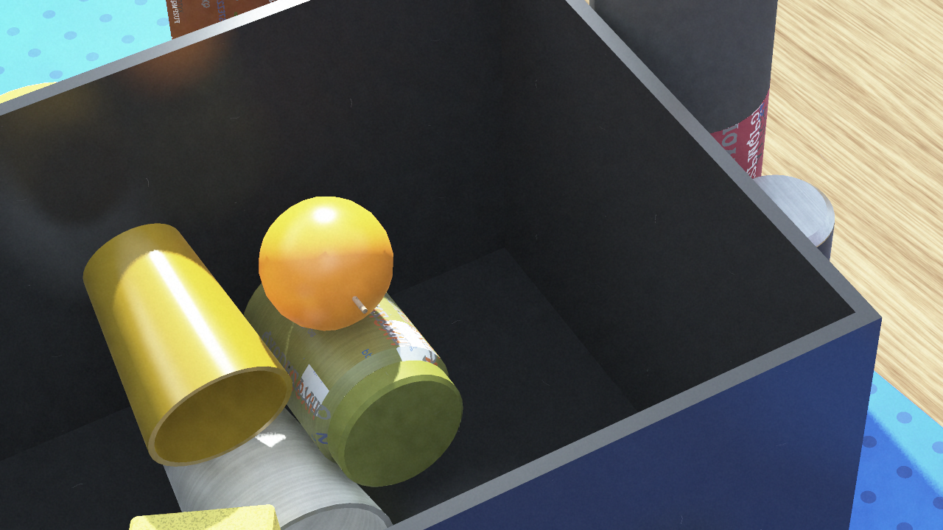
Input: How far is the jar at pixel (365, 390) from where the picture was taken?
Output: 105 cm
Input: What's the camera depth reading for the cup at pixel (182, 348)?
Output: 102 cm
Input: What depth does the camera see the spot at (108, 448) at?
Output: 118 cm
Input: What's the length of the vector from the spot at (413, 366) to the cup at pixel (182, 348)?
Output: 10 cm
